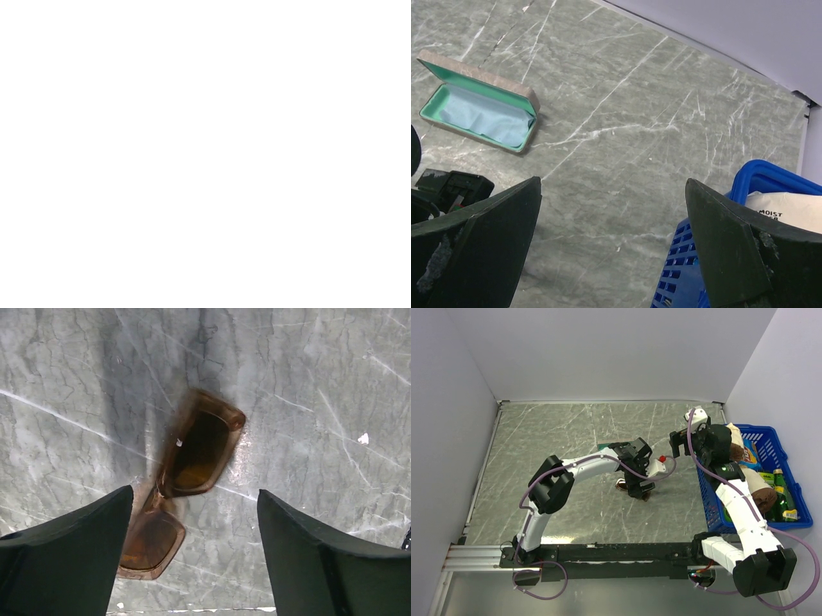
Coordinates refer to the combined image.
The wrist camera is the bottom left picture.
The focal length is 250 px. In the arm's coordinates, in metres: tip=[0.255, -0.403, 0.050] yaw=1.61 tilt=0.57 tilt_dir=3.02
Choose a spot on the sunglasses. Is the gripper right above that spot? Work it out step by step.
Sunglasses: pixel (193, 462)
Where the gripper would land: (192, 472)
Offset right in the picture ≈ 0.001 m
Offset up in the picture ≈ 0.007 m
Picture right, in the arm's axes = (cos(yaw), sin(yaw)) = (cos(1.61), sin(1.61)) = (-0.039, 0.999)
Picture up, in the arm's axes = (-sin(yaw), cos(yaw)) = (-0.999, -0.039)
Move = offset right · picture right + offset up · picture up = 0.001 · (-0.039, 0.999) + 0.007 · (-0.999, -0.039) = (-0.007, 0.001) m
New position = tip + move = (0.255, -0.403) + (-0.007, 0.001) = (0.248, -0.402) m
Length of the move = √((-0.007)² + 0.001²) = 0.007 m
Lined up (within 0.02 m)? 0.007 < 0.02, so yes
